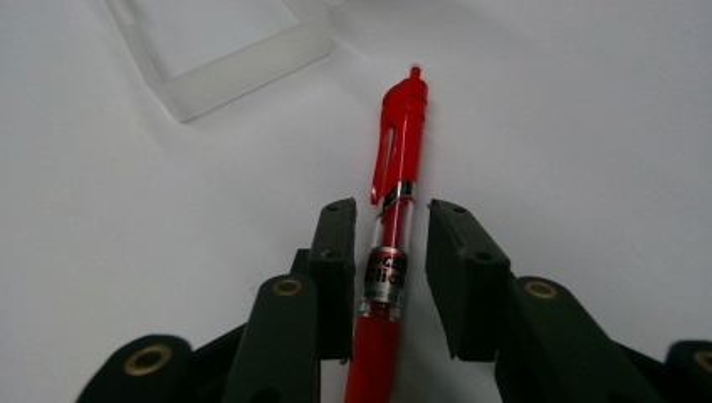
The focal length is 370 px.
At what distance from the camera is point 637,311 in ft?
0.342

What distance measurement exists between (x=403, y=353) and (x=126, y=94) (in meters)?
0.148

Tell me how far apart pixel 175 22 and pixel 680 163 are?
21.4 centimetres

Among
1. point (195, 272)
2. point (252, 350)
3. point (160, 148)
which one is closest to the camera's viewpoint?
point (252, 350)

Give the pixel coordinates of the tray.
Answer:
[234, 51]

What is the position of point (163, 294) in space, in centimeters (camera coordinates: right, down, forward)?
(-5.9, 2.9, 11.3)

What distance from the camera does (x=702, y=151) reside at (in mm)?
127

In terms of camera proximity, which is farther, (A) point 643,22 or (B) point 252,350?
(A) point 643,22

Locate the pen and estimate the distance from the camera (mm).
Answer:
(402, 126), 124 mm

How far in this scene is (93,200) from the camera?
0.423ft

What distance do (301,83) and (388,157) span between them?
5.4 centimetres

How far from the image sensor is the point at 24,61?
6.45 inches

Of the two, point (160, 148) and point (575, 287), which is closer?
point (575, 287)

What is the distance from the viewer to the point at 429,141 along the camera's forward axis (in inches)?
5.25

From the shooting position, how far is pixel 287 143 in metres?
0.136

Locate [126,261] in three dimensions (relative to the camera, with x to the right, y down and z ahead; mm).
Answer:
(-74, 20, 118)

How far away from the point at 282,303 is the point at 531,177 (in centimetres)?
10.0

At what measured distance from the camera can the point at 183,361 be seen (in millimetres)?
53

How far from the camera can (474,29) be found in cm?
15.9
